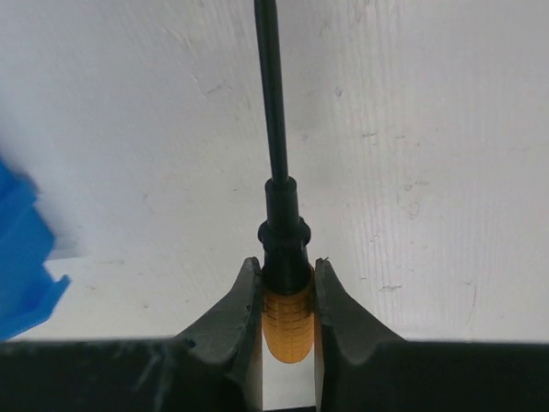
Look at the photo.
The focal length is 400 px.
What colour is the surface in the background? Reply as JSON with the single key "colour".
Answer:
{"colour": "white"}
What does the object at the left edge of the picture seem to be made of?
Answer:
Plastic
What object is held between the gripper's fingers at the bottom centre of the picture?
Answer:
A screwdriver
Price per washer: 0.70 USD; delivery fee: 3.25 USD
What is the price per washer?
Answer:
The price per washer is 0.70 USD.
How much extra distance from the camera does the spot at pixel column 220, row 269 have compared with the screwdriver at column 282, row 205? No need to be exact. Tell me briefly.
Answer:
174 millimeters behind.
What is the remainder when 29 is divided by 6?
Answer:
The remainder is 5.
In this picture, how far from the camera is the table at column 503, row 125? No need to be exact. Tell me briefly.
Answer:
Maybe 219 millimeters.
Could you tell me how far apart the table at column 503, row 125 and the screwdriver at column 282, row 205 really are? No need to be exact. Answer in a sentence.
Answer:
It comes to 167 millimeters.
